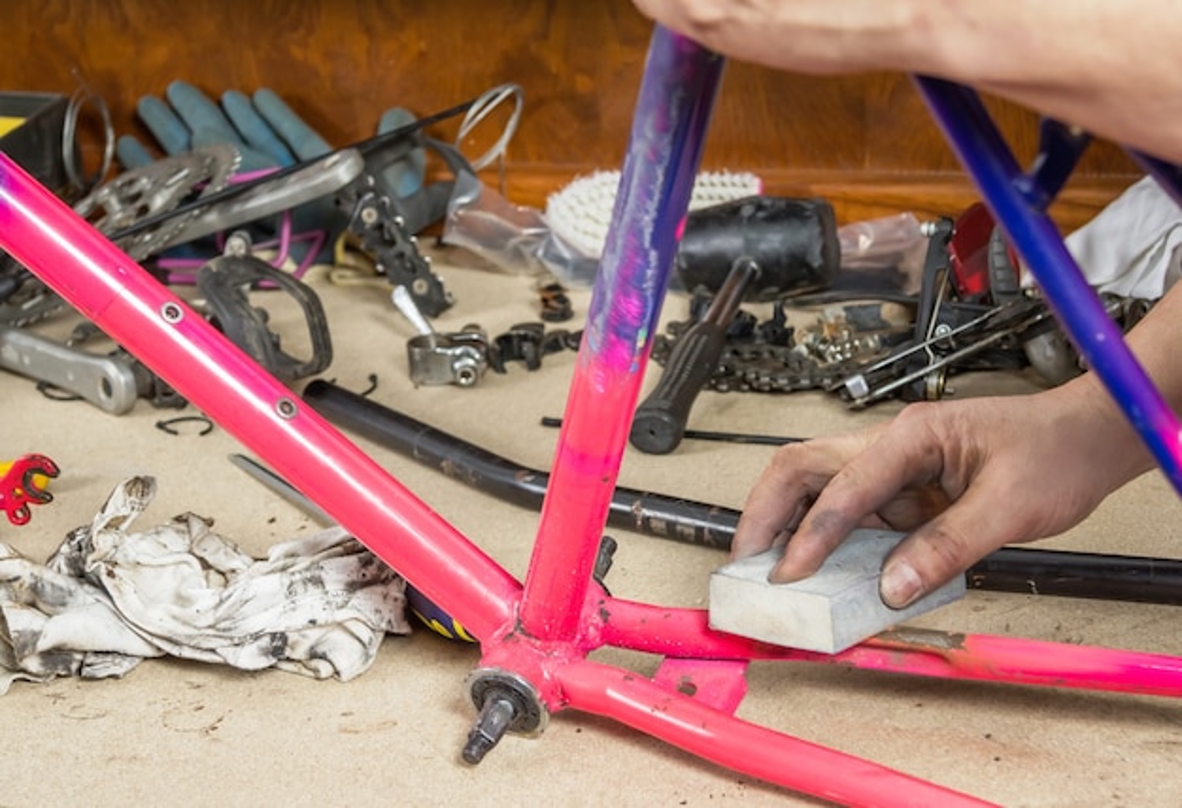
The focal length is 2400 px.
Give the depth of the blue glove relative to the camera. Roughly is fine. 168 centimeters.
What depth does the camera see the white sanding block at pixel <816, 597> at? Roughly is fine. 96 centimeters.
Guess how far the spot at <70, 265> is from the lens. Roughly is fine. 102 centimeters.
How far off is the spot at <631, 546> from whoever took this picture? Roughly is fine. 119 centimeters.
